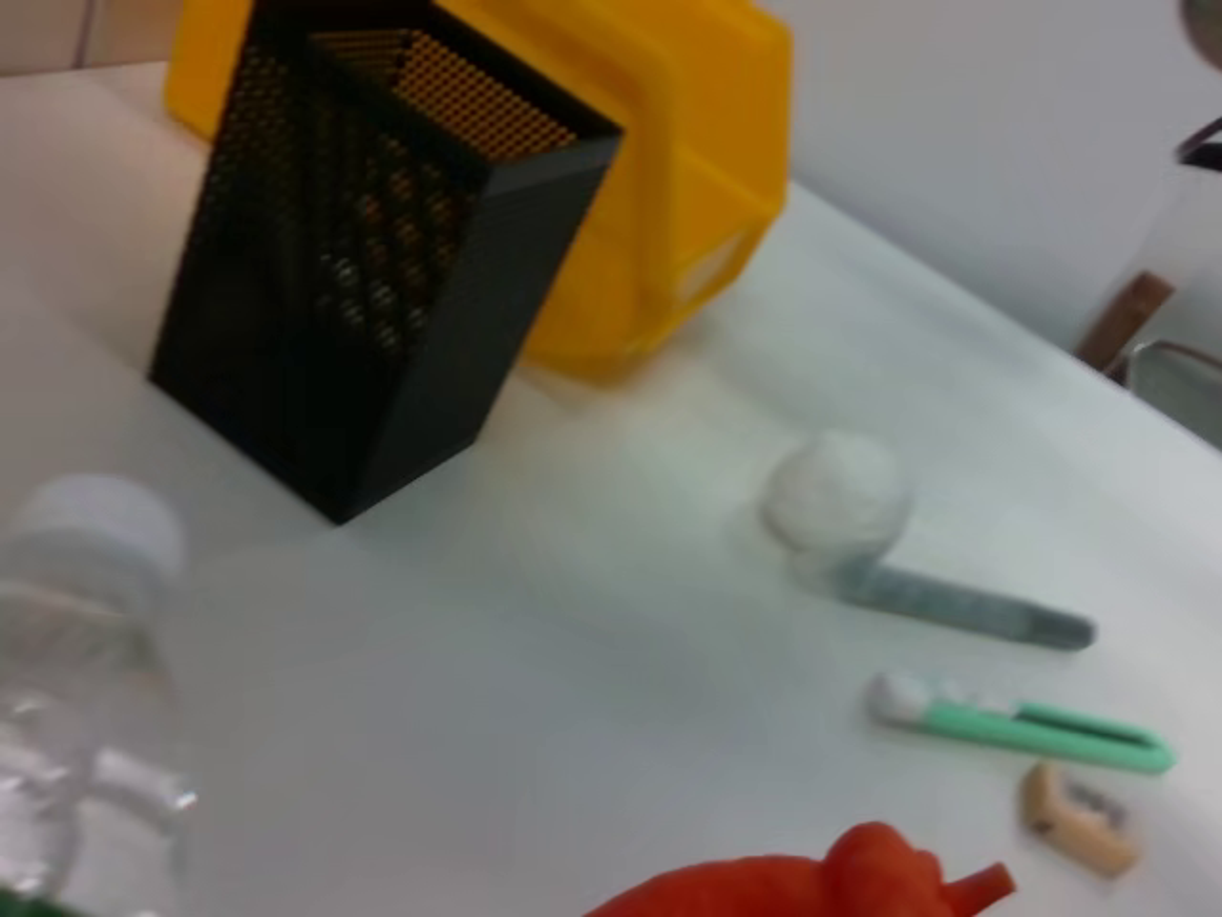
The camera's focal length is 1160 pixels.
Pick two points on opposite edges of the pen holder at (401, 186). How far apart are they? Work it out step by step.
Actual span ≈ 9.5 cm
Edges: (206, 176), (526, 333)
Span in the image = √((526 - 206)² + (333 - 176)²) = 356 px
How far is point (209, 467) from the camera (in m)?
0.31
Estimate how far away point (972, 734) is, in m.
0.36
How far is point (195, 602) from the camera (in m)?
0.27
